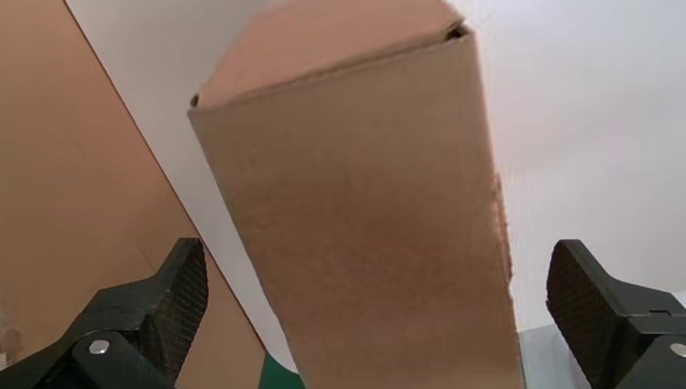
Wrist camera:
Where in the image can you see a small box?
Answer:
(366, 237)
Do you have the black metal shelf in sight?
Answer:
No.
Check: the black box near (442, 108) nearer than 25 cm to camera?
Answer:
Not in this picture.
